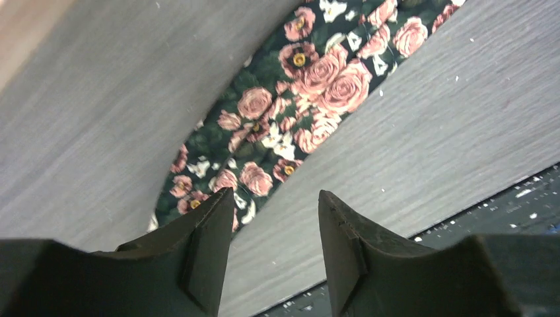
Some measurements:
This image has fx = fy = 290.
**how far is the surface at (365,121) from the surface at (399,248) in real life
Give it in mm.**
138

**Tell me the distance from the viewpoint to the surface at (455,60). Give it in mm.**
178

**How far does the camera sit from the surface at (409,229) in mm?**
241

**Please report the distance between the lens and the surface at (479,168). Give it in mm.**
215

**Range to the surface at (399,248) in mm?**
71

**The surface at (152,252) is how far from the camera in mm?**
67

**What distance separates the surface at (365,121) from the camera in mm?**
196

